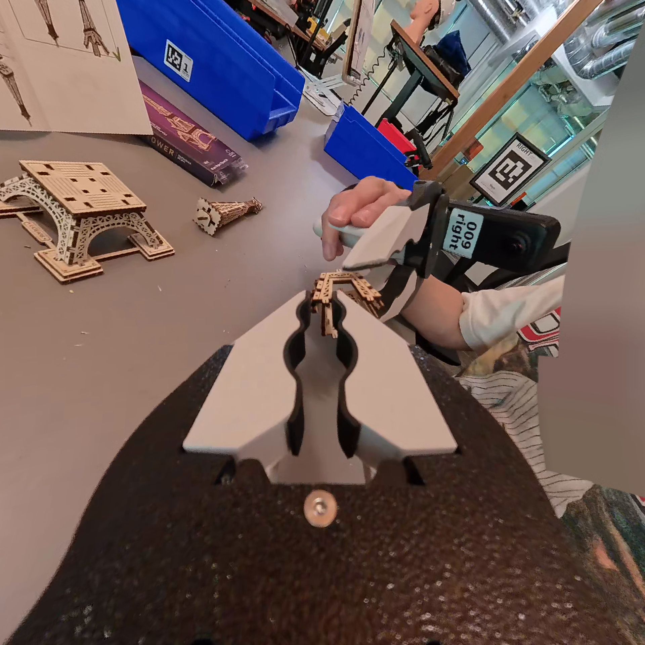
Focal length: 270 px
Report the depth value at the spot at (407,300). 23.3 centimetres
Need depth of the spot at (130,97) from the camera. 27.0 centimetres
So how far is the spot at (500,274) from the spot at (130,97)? 144.5 centimetres
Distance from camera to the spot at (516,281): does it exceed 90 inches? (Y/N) Y
